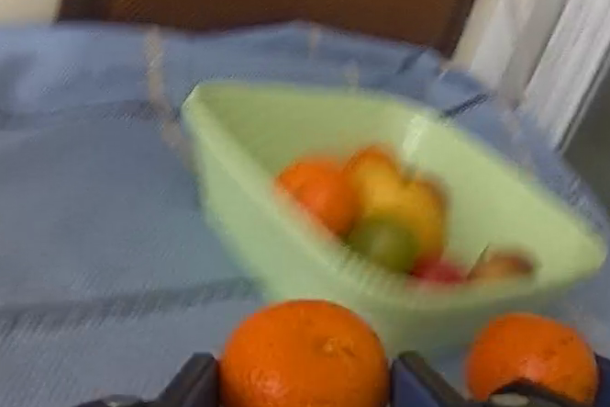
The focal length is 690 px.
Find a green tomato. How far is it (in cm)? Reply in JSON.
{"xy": [382, 239], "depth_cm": 25.1}
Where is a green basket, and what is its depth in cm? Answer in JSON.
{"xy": [290, 111], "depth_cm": 36.3}
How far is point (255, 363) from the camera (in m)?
0.141
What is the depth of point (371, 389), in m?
0.141
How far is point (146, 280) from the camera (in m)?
0.270
